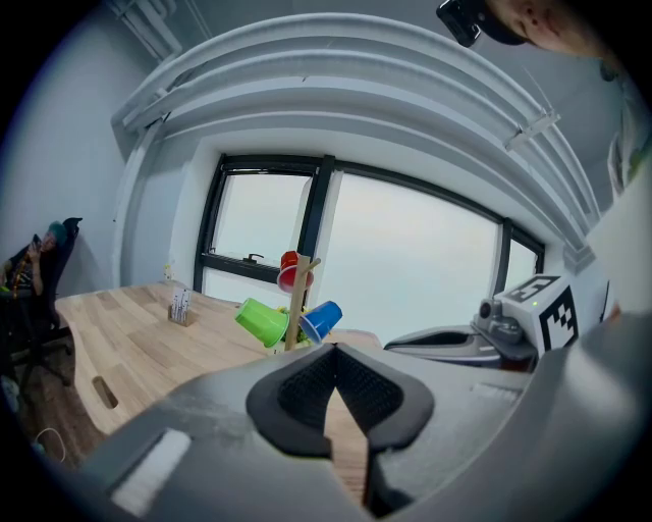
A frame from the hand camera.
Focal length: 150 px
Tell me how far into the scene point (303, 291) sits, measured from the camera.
~27.8 centimetres
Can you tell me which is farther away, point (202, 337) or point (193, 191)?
point (193, 191)
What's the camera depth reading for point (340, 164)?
~98.6 centimetres
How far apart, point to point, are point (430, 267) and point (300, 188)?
~112.6 centimetres
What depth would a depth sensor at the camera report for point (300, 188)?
~103.9 centimetres
